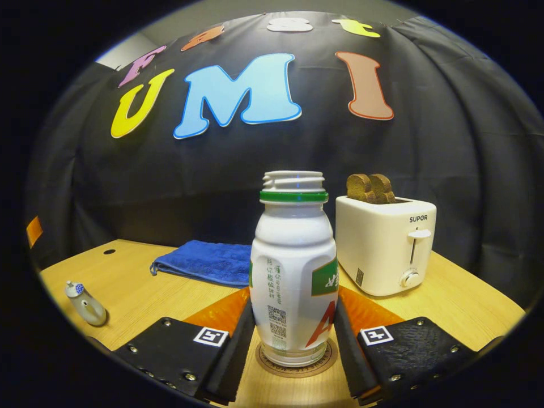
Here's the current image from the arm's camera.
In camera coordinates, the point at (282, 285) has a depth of 3.2 inches.
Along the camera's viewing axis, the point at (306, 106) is 15.1 inches out.
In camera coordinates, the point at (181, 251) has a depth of 15.9 inches.
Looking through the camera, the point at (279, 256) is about 3.2 inches away.
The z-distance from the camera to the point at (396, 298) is 7.8 inches.
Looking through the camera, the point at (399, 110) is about 13.9 inches away.
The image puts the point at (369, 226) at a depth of 8.7 inches.
